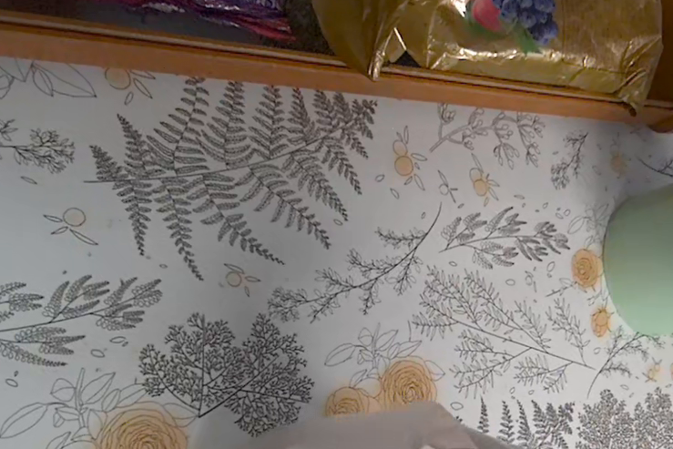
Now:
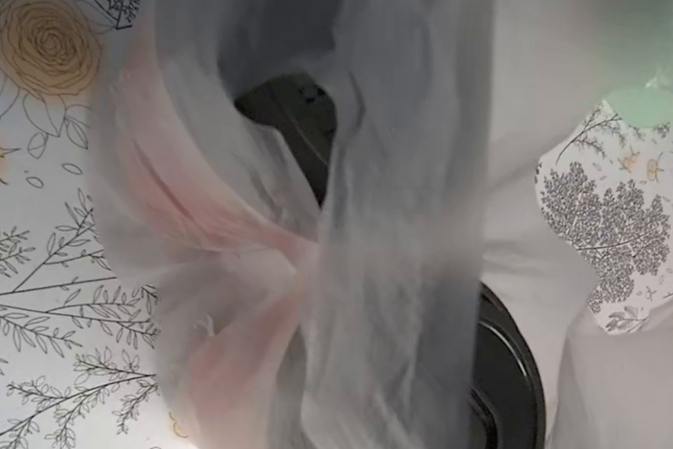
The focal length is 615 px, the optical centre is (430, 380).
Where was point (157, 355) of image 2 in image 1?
out of view
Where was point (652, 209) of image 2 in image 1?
out of view
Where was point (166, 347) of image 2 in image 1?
out of view
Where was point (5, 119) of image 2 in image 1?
out of view
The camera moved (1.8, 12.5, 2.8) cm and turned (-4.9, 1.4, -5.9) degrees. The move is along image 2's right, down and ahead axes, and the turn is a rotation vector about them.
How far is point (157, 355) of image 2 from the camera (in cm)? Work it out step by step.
Same point in image 1: out of view, so can't triangulate
Depth ≈ 29.3 cm
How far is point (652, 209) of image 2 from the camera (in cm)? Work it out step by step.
Same point in image 1: out of view, so can't triangulate
Depth ≈ 48.7 cm
